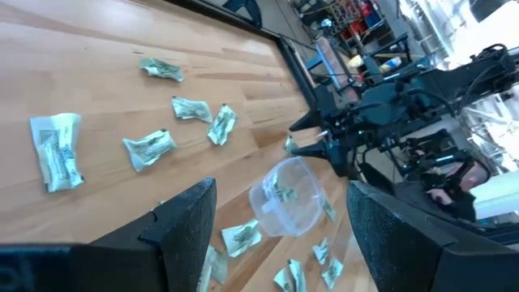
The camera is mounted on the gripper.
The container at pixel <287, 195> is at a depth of 41.3 centimetres.
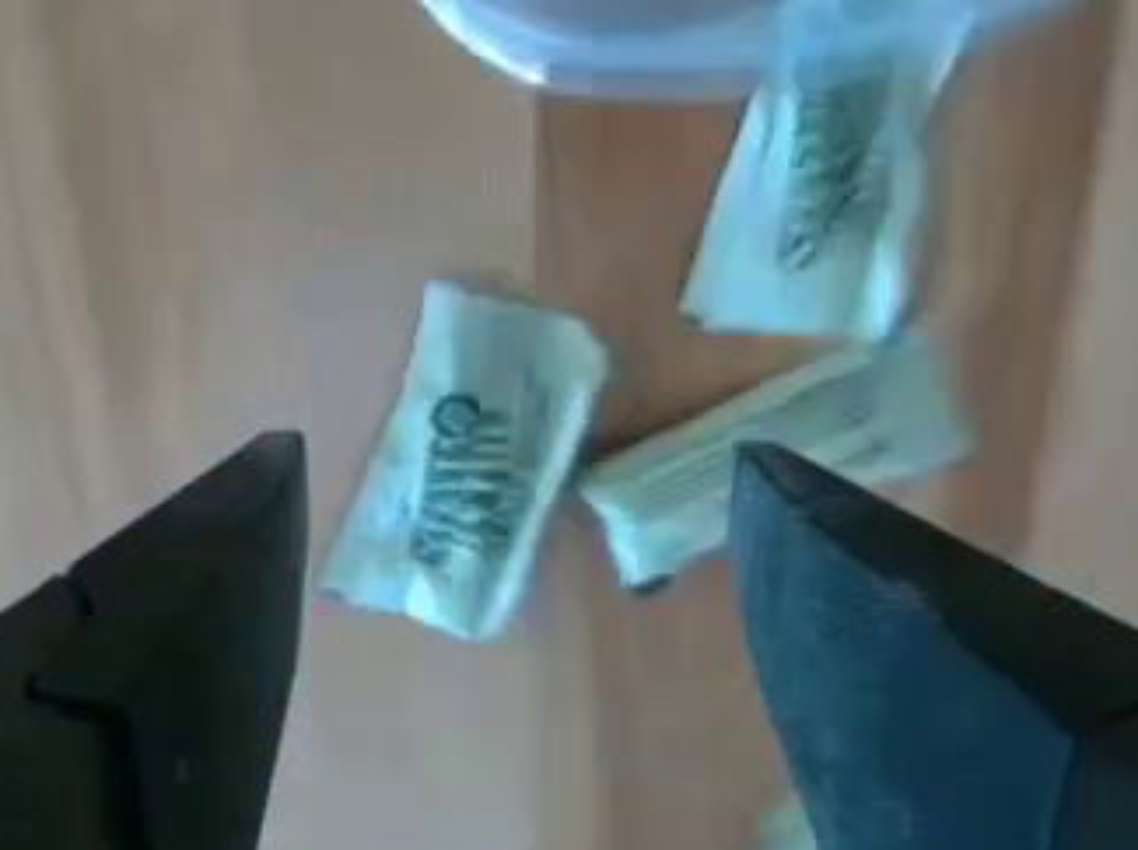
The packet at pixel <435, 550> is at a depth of 19.0 centimetres.
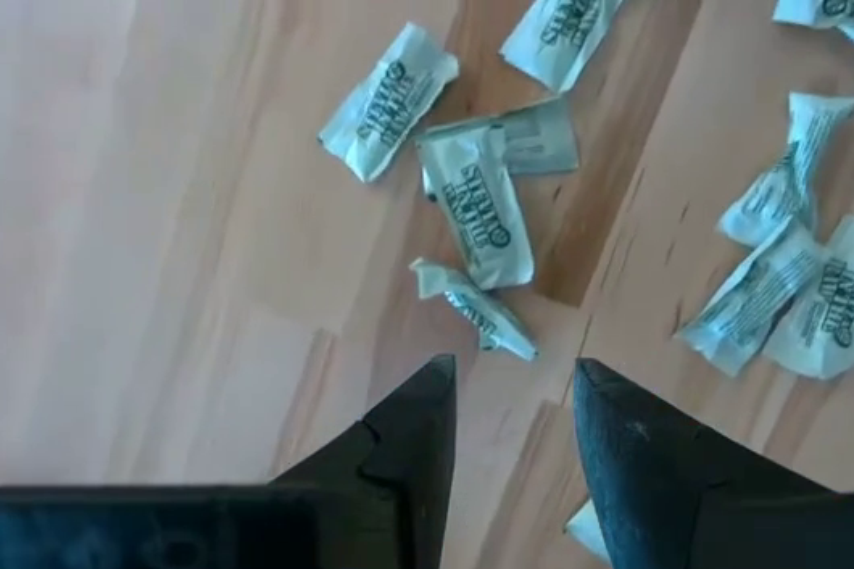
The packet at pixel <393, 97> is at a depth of 20.5 centimetres.
